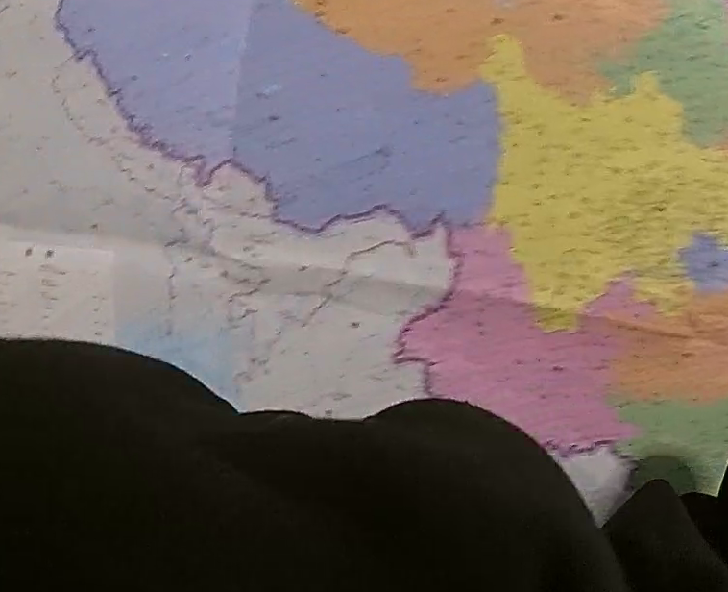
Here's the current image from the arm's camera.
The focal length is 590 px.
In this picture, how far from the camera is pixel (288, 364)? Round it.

0.31 m

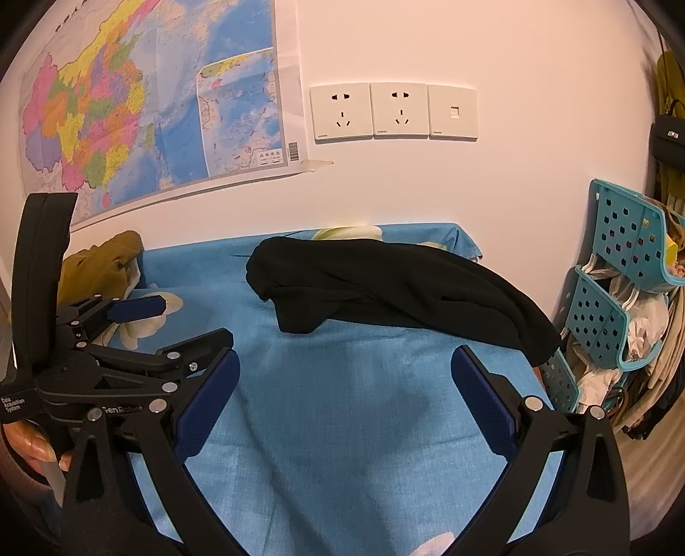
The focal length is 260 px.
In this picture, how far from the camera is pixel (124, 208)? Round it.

0.37 m

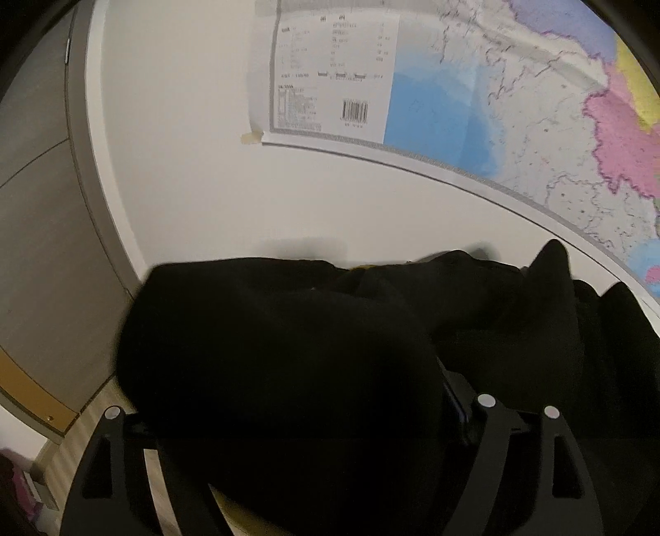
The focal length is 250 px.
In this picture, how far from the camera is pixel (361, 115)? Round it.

0.20 m

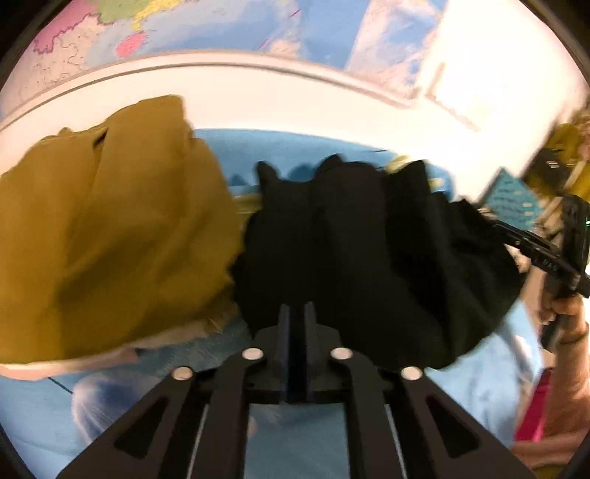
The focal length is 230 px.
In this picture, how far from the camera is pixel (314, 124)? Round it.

0.30 m

